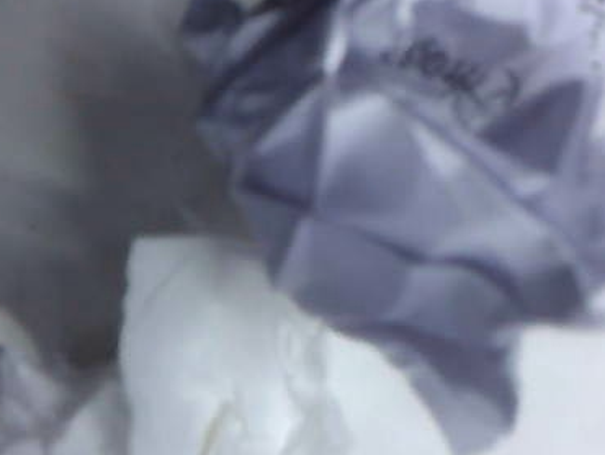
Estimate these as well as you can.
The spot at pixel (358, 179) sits 67 millimeters from the camera.
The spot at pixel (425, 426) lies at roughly 132 millimeters from the camera.
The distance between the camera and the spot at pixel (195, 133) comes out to 109 millimeters.
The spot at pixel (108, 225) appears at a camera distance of 113 millimeters.
